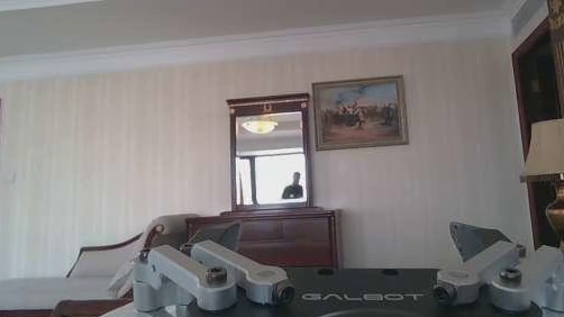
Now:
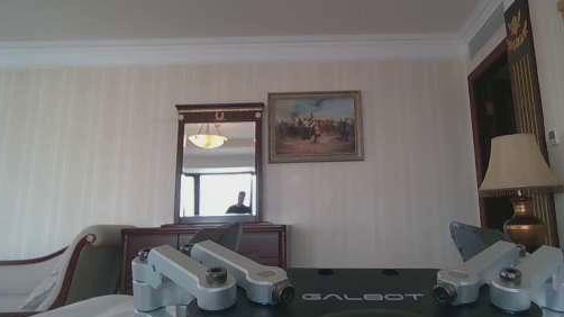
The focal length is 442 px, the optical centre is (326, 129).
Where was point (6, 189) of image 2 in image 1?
[85, 184]
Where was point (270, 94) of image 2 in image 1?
[314, 84]
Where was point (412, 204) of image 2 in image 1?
[459, 185]
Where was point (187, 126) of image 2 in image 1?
[238, 119]
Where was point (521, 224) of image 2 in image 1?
[563, 208]
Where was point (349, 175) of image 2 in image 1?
[395, 159]
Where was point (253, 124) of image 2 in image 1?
[299, 113]
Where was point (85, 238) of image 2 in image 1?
[155, 229]
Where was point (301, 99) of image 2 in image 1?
[345, 87]
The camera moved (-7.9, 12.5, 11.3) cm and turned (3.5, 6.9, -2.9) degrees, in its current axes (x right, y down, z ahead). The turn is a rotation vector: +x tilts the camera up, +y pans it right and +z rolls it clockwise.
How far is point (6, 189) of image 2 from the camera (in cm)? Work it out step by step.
Same point in image 1: (85, 184)
Lens distortion: small
With the camera's turn undone = (85, 184) rotated by (-3.5, -6.9, 2.9) degrees = (5, 202)
Parallax in y = 202 - 189 = 13 px
Pixels from centre = 202 - 129 = 73 px
Depth = (focal length * move down - pixels from centre * move ahead) / parallax = (442 * 12.5 - 73 * 11.3) / 13 = (5525 - 824.9) / 13 = 4700.1 / 13 = 361.5 cm
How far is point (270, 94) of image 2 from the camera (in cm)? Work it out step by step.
Same point in image 1: (314, 84)
Lens distortion: small
With the camera's turn undone = (314, 84) rotated by (-3.5, -6.9, 2.9) degrees = (262, 109)
Parallax in y = 109 - 94 = 15 px
Pixels from centre = 109 - 129 = -20 px
Depth = (focal length * move down - pixels from centre * move ahead) / parallax = (442 * 12.5 - (-20) * 11.3) / 15 = (5525 - (-226)) / 15 = 5751 / 15 = 383.4 cm
